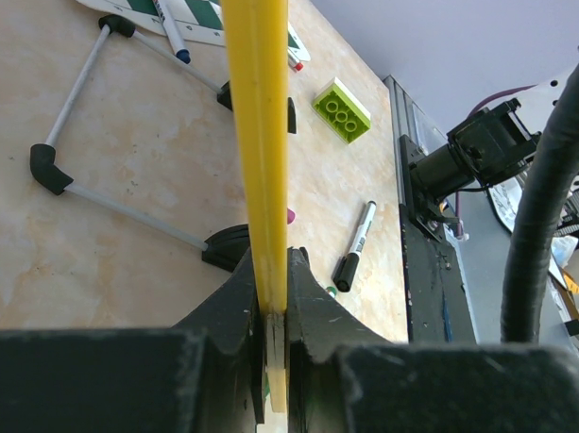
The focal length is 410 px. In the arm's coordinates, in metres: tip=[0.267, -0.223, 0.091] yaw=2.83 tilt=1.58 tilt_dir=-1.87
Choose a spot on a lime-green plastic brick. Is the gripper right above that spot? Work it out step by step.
Lime-green plastic brick: pixel (338, 107)
Where the gripper would land: (163, 333)
Gap right in the image ~ 0.151 m
Gap up in the image ~ 0.309 m
Image right, in the arm's axes = (cos(yaw), sin(yaw)) = (cos(2.83), sin(2.83)) = (-0.952, 0.307)
Image up, in the arm's axes = (-sin(yaw), cos(yaw)) = (-0.307, -0.952)
Move = gap right * image right + gap up * image up = 0.151 * (-0.952, 0.307) + 0.309 * (-0.307, -0.952) = (-0.239, -0.248) m
Target = tip + move = (0.267, -0.223) + (-0.239, -0.248) = (0.028, -0.471) m
Length of the move = sqrt((-0.239)**2 + (-0.248)**2) = 0.344 m
Lined up (within 0.02 m)? 0.344 >= 0.02, so no
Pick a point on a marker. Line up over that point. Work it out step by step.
Marker: pixel (171, 29)
Where the gripper would land: (163, 333)
Gap right in the image ~ -0.048 m
Gap up in the image ~ 0.231 m
Image right, in the arm's axes = (cos(yaw), sin(yaw)) = (cos(2.83), sin(2.83)) = (-0.952, 0.307)
Image up, in the arm's axes = (-sin(yaw), cos(yaw)) = (-0.307, -0.952)
Move = gap right * image right + gap up * image up = -0.048 * (-0.952, 0.307) + 0.231 * (-0.307, -0.952) = (-0.025, -0.235) m
Target = tip + move = (0.267, -0.223) + (-0.025, -0.235) = (0.242, -0.458) m
Length of the move = sqrt((-0.025)**2 + (-0.235)**2) = 0.236 m
Lined up already (within 0.02 m)? 0.236 >= 0.02, so no
